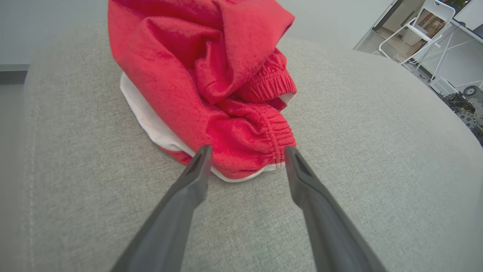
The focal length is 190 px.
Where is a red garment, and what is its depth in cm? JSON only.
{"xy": [196, 87], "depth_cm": 12.8}
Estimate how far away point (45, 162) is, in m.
0.130
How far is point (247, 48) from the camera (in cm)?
11.1
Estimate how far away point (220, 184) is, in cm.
14.0
